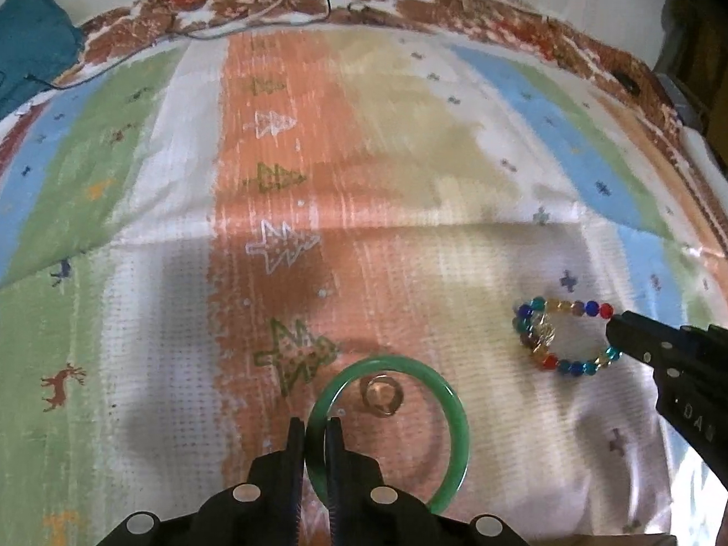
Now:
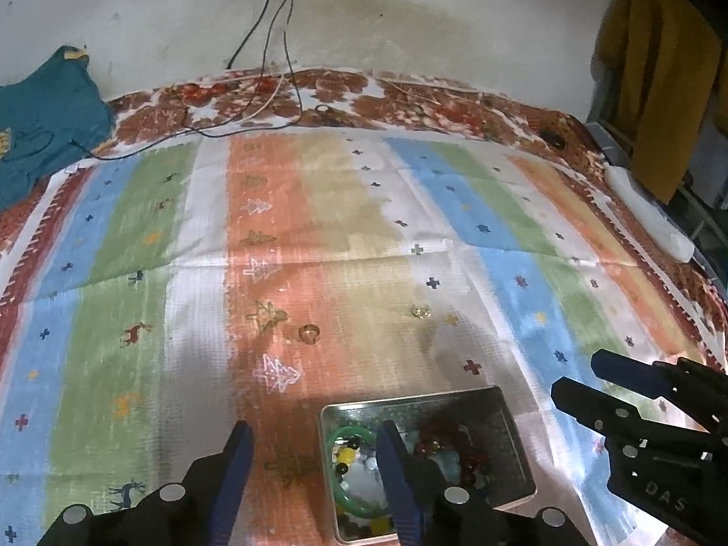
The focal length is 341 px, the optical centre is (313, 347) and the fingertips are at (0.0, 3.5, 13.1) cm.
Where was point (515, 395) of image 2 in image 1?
[655, 487]
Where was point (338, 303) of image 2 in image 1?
[430, 319]
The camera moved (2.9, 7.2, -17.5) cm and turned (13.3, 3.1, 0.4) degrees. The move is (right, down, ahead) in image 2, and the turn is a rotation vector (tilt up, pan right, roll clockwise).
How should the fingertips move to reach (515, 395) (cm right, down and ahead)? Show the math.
Match in image 1: (655, 487)
Lens distortion: too large to triangulate
Depth by eye ~ 28.8 cm
Right of the camera ~ 19.7 cm
Down from the camera ~ 4.7 cm
From the fingertips = (right, down, depth) - fingertips = (19.7, 4.7, 28.8) - (0.0, 3.5, 13.1) = (19.7, 1.2, 15.7) cm
If I closed now, would that point be between the fingertips? no
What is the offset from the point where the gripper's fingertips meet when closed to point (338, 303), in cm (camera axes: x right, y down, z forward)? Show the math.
Match in image 1: (430, 319)
Lens distortion: small
Without the rotation = (430, 319) rotated by (-13.3, -3.1, -0.4) degrees = (411, 398)
Shift in y = 398 - 303 = 95 px
Pixels from centre = 398 - 347 = 51 px
Depth = (focal length * move down - pixels from centre * move ahead) / shift = (341 * 7.2 - 51 * (-17.5)) / 95 = (2455.2 - (-892.5)) / 95 = 3347.7 / 95 = 35.2 cm
Right of the camera = (x - centre x) * depth / focal length = (338 - 313) * 35.2 / 341 = 2.6 cm
Down from the camera = (y - centre y) * depth / focal length = (303 - 347) * 35.2 / 341 = -4.5 cm
From the fingertips = (right, down, depth) - fingertips = (2.6, -4.5, 35.2) - (0.0, 3.5, 13.1) = (2.6, -8.0, 22.1) cm
If I closed now, would that point be between the fingertips? no
